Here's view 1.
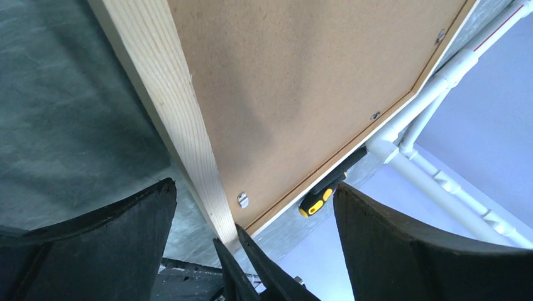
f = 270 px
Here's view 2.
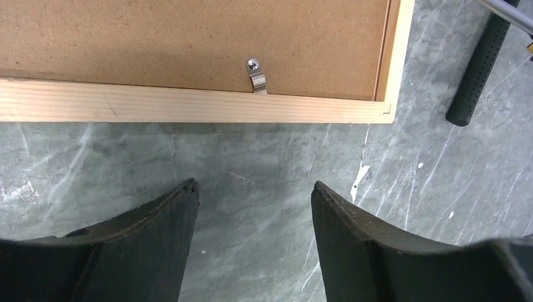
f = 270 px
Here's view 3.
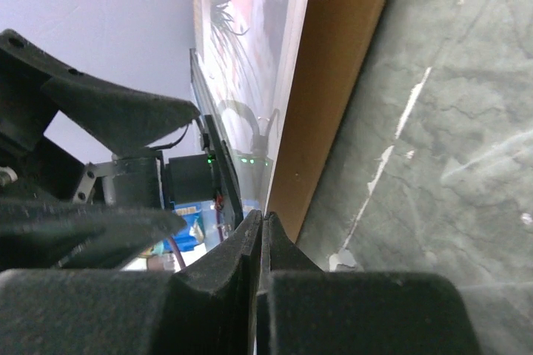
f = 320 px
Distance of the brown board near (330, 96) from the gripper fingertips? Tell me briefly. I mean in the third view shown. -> roughly 6.2 cm
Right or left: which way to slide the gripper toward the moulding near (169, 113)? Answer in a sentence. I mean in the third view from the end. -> I'd say left.
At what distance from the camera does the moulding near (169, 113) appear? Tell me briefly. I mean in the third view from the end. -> 11.0 cm or so.
